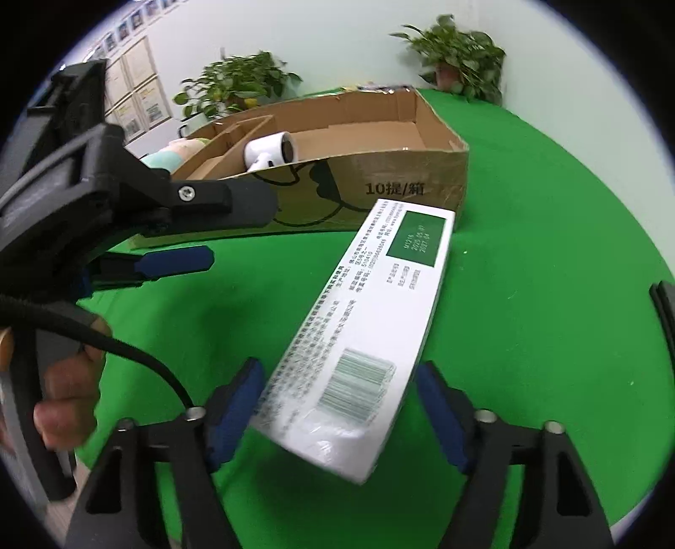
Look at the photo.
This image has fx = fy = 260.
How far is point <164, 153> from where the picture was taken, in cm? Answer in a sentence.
The depth is 25.9 cm.
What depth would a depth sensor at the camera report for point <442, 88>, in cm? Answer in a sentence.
I'd say 78.2 cm.
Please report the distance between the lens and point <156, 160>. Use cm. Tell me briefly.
Roughly 24.2 cm from the viewpoint.
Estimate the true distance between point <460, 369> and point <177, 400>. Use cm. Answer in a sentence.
They're about 19.5 cm apart.
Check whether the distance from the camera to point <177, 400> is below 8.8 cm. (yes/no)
No.
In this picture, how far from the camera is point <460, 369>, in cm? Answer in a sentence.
The depth is 14.2 cm.
